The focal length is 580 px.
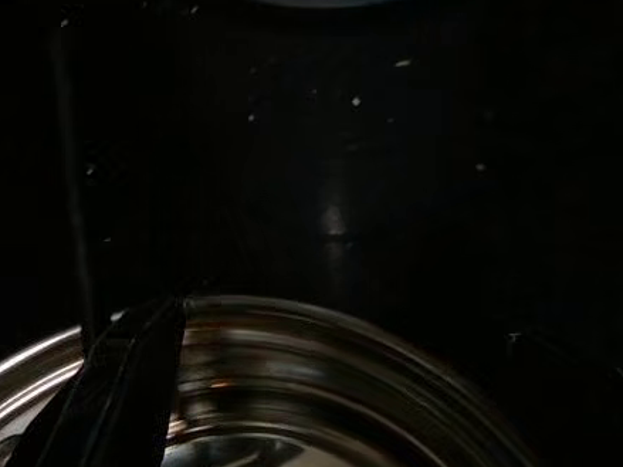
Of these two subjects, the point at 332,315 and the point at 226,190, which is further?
the point at 226,190

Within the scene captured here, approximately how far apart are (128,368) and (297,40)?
0.231 meters

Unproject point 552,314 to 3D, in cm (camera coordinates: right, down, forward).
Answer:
(8.4, 2.8, 20.0)

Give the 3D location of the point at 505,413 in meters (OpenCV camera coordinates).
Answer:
(0.039, 0.036, 0.114)

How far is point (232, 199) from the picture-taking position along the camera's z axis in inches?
9.30

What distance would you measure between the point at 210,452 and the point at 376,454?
0.152 ft

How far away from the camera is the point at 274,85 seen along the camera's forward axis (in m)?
0.266

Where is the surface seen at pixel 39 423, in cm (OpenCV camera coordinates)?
(-3.3, 2.3, 7.0)

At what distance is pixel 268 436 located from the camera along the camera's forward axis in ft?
0.523

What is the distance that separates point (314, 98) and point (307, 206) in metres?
0.057

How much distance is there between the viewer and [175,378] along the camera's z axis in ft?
0.342

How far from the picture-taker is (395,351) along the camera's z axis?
145 mm

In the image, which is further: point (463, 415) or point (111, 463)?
point (463, 415)

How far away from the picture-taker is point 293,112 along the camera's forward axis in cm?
25.7

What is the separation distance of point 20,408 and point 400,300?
0.124m

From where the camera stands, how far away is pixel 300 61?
273 millimetres

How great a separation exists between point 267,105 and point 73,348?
15.0 cm

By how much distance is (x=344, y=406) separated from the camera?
153mm

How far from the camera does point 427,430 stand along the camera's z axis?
5.63 inches

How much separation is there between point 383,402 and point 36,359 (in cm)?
8.8

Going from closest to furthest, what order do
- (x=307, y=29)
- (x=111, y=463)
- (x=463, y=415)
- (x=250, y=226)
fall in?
(x=111, y=463)
(x=463, y=415)
(x=250, y=226)
(x=307, y=29)

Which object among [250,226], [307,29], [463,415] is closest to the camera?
[463,415]

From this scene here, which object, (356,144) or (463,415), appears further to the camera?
(356,144)
